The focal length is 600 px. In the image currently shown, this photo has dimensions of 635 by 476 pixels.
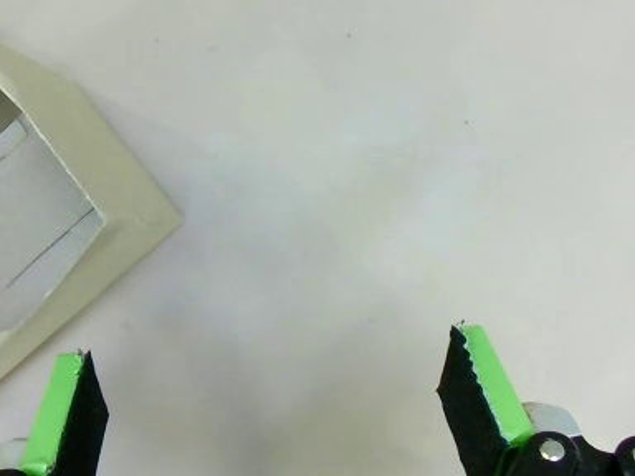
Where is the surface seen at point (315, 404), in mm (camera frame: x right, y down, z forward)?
(0, 67, 238)

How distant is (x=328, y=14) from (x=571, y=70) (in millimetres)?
107

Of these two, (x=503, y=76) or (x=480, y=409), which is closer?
(x=480, y=409)

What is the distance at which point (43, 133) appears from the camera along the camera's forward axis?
0.496 feet

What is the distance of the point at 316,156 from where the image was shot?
0.781 ft

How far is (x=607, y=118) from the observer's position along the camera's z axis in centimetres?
23.6

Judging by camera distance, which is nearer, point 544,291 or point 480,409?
point 480,409

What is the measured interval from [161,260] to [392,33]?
13.4cm

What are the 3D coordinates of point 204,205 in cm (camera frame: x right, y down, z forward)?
(-4.6, -1.3, 23.9)

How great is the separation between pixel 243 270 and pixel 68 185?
0.083 metres

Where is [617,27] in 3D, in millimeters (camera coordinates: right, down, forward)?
(138, -91, 236)

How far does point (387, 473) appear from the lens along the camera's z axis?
0.780 feet

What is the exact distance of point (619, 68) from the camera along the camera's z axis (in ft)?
0.775

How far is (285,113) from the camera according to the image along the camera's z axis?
238mm

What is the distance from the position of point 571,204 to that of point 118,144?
0.616 ft

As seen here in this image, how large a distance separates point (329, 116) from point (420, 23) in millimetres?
56

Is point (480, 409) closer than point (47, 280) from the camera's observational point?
Yes

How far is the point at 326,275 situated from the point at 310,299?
12 mm

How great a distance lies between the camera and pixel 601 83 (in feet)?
0.775

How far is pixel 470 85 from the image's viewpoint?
237mm

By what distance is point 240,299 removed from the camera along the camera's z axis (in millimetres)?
239
